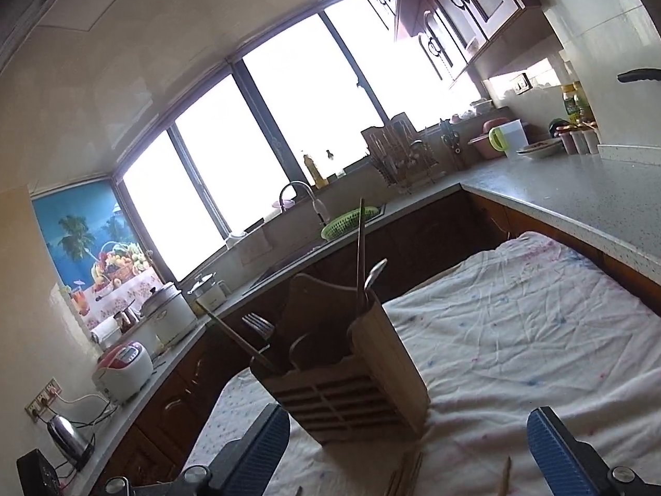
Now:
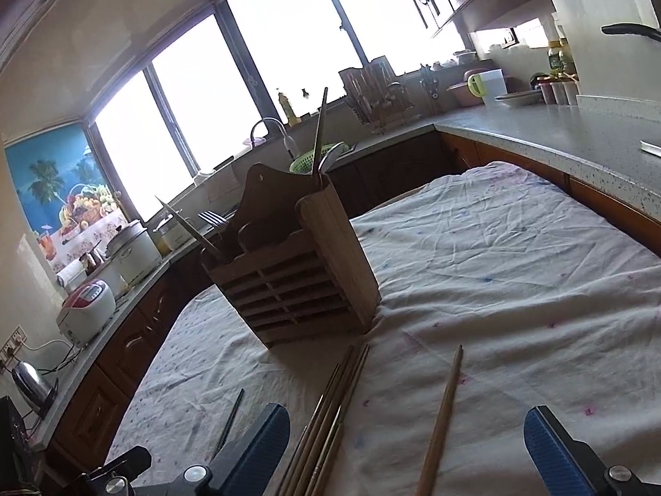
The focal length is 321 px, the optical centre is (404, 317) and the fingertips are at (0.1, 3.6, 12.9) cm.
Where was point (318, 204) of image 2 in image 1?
[368, 326]
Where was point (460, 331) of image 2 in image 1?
[508, 442]
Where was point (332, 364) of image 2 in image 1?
[388, 470]
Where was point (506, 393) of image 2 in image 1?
out of view
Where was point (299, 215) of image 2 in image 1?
[350, 341]
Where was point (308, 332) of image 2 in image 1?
[362, 435]
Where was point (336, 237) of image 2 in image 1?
[386, 354]
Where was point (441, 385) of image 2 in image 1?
[491, 495]
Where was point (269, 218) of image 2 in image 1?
[318, 334]
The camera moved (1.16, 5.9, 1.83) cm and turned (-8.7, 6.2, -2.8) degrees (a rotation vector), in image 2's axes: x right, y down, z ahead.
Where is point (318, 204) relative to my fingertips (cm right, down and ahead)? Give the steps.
In image 1: (368, 326)
Lens distortion: too large to triangulate
Depth ≈ 24.9 cm
Right of the camera ≈ -7.2 cm
Down from the camera ≈ -9.4 cm
From the fingertips = (right, down, depth) - fingertips = (-7.2, -9.4, 24.9) - (0.1, 3.6, 12.9) = (-7.3, -13.0, 12.0) cm
Between the fingers? no
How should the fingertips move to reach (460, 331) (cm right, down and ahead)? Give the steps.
In image 1: (508, 442)
Lens distortion: too large to triangulate
Depth ≈ 25.2 cm
Right of the camera = (x - centre x) · depth / focal length = (460 - 404) · 25.2 / 321 = 4.4 cm
Down from the camera = (y - centre y) · depth / focal length = (331 - 317) · 25.2 / 321 = 1.1 cm
From the fingertips = (right, down, depth) - fingertips = (4.4, 1.1, 25.2) - (0.1, 3.6, 12.9) = (4.3, -2.5, 12.3) cm
Between the fingers? no
